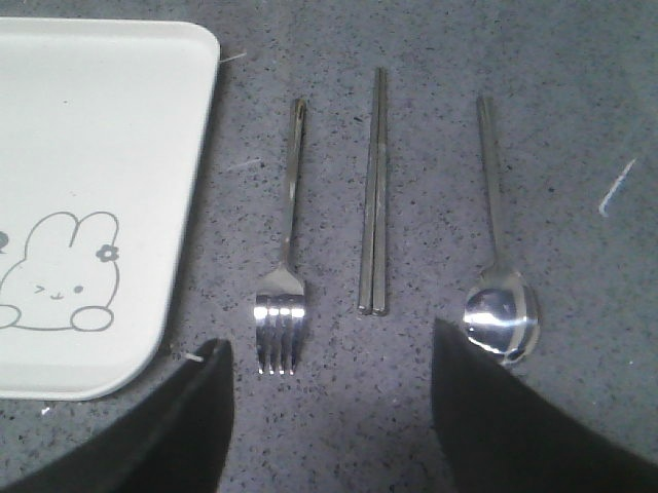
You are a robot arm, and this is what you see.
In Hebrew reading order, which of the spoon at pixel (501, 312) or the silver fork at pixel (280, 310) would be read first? the spoon
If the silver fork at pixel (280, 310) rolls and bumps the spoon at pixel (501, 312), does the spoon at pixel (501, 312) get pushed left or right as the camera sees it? right
